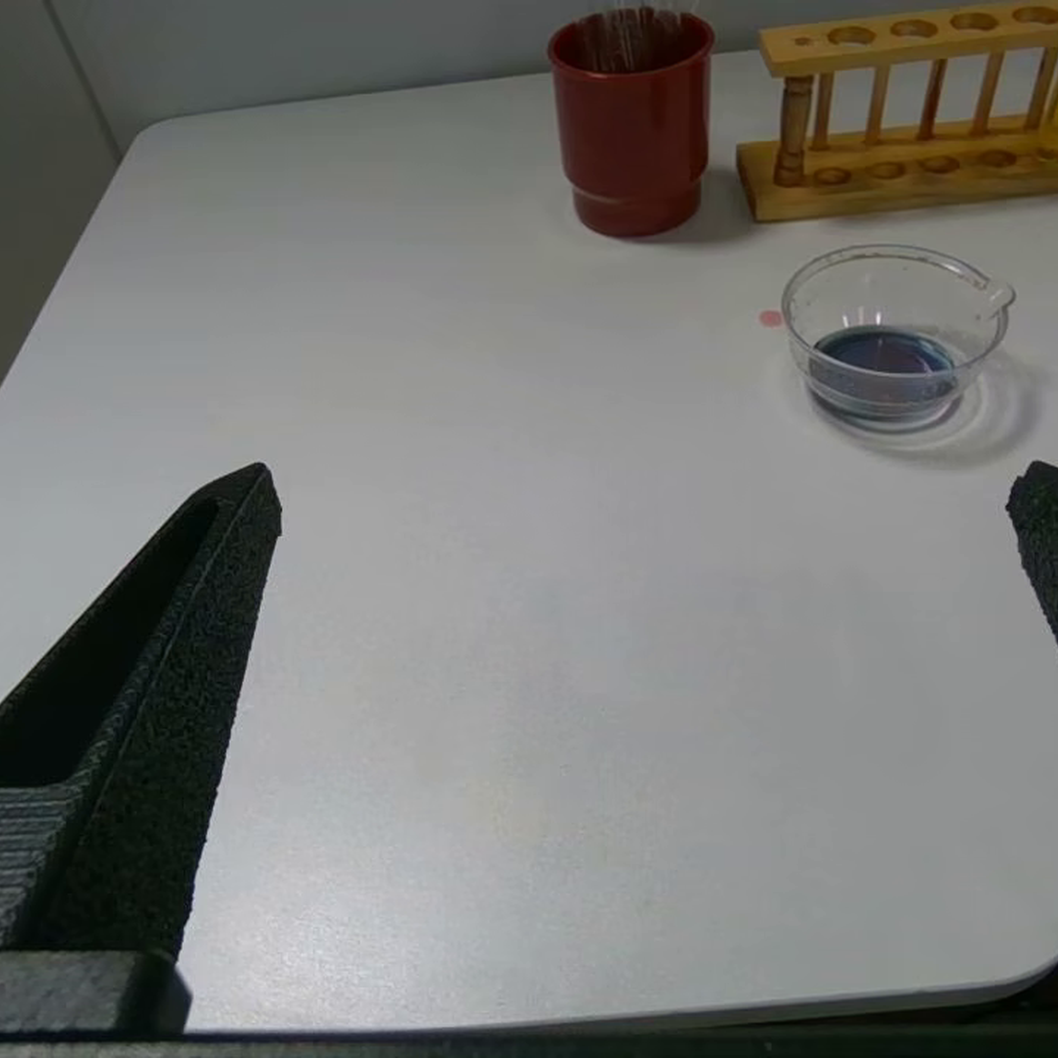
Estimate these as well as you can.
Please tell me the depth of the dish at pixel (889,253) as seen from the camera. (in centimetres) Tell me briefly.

41.2 cm, roughly.

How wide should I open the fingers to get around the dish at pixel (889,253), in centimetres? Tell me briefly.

I'd put it at 9.0 cm.

